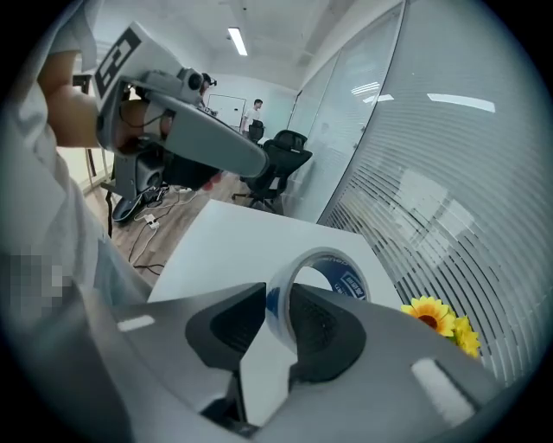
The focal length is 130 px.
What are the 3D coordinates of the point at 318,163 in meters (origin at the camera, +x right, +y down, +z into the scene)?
(0.358, -0.499, 1.086)

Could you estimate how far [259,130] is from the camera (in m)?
2.86

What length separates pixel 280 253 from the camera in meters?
0.30

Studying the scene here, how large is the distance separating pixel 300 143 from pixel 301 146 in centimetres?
3.2

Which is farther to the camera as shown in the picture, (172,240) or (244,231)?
(172,240)

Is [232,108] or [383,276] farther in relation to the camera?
[232,108]

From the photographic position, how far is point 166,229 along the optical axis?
3.527ft

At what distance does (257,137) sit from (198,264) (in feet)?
11.16

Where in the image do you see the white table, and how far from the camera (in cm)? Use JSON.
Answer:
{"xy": [233, 246], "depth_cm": 27.7}

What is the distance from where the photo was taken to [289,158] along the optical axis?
3.713 feet

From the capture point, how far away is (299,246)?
1.113ft

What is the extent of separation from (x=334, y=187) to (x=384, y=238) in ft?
1.49

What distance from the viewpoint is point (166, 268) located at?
0.18 metres

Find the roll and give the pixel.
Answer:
[324,271]

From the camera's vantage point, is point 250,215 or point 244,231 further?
point 250,215

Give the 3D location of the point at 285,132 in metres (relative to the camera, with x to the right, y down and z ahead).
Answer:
(0.061, -0.732, 0.978)

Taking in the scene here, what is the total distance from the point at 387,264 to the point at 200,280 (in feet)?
1.82

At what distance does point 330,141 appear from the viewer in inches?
35.97

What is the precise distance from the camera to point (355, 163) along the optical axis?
623 millimetres
